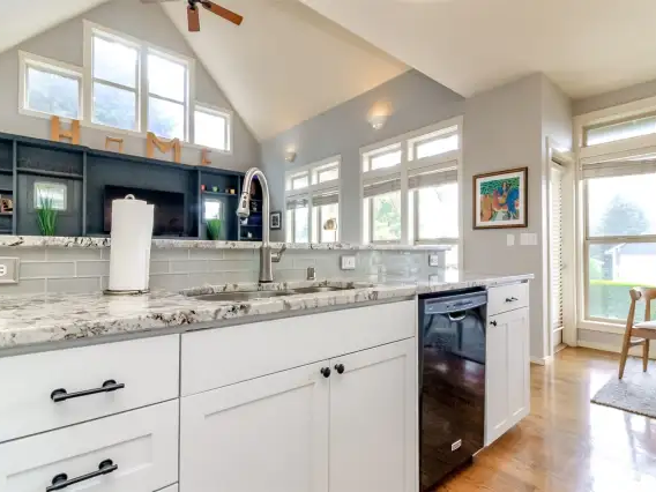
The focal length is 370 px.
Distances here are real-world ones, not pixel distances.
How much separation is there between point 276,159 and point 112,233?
6272 mm

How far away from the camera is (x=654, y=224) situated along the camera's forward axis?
143 inches

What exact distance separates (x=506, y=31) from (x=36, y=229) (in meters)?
6.50

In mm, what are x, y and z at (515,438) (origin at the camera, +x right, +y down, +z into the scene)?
(1057, 1082, 2032)

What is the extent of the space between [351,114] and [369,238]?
1924 mm

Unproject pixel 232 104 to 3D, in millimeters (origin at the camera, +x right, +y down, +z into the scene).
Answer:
(-1907, -2845, 7463)

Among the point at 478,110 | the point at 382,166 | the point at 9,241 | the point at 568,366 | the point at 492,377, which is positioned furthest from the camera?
the point at 382,166

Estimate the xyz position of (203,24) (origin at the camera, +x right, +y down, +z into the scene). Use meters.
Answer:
(-1.99, -3.55, 5.97)

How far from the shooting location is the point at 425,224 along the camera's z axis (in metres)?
4.77

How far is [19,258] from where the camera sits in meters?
1.17

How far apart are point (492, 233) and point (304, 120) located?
3.96 meters

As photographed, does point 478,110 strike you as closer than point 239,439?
No

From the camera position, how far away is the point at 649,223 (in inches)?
144

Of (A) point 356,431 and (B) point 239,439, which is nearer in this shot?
(B) point 239,439

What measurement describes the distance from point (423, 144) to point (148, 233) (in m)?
4.14

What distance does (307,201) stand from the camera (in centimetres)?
646

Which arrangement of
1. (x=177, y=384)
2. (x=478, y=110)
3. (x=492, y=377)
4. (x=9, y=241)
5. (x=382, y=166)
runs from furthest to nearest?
(x=382, y=166)
(x=478, y=110)
(x=492, y=377)
(x=9, y=241)
(x=177, y=384)

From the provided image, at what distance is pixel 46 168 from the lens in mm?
5528

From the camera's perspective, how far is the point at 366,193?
5.40 meters

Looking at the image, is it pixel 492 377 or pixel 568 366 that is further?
pixel 568 366

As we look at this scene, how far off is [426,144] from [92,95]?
17.6ft

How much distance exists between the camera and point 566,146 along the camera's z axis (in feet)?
12.8

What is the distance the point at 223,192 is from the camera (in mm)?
7209
